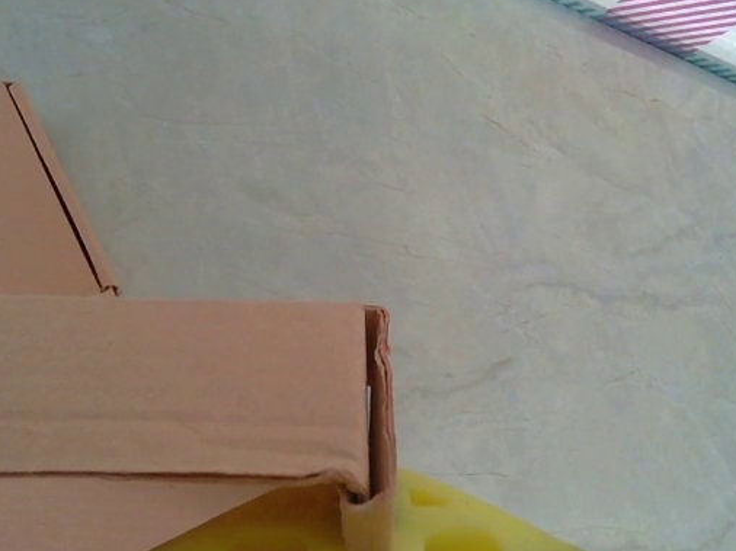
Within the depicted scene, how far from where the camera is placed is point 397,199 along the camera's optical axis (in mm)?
348

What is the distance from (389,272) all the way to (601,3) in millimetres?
271

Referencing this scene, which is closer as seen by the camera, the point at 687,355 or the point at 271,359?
the point at 271,359

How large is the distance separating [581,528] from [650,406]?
0.097 meters

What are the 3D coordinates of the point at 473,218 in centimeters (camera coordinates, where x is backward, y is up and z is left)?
(-36.4, 3.6, -6.7)

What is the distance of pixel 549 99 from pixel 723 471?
0.290m

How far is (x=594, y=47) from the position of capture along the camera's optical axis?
1.376 feet

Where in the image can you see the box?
(127, 388)

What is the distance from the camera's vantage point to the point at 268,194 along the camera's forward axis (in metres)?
0.321

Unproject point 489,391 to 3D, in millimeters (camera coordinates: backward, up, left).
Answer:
(-351, -71, -74)

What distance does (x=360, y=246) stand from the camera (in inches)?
13.19

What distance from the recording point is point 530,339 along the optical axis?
366 millimetres

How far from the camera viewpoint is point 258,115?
1.067 feet

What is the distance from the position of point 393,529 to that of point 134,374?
3.7cm

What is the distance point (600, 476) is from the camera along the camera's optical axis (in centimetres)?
37.0

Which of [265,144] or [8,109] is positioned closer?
[8,109]

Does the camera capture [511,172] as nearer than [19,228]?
No

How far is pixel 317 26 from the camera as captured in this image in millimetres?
346
